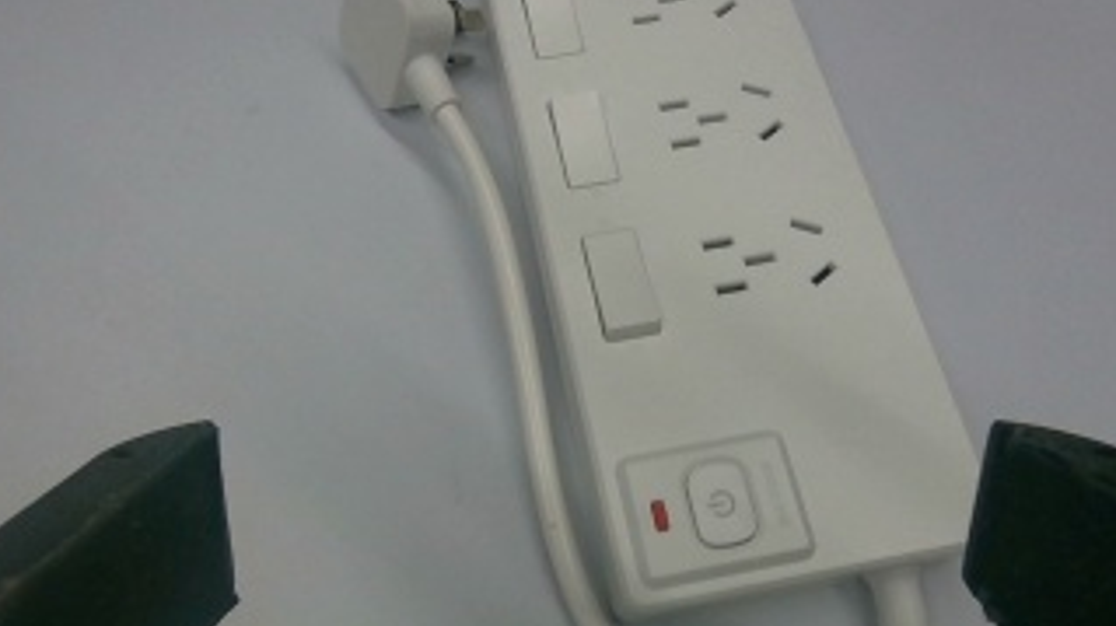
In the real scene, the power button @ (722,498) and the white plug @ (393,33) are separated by 155 millimetres, point to point.
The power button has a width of 13 millimetres.
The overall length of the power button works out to 20 millimetres.
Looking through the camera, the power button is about 165 millimetres away.
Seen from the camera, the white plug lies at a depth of 213 millimetres.
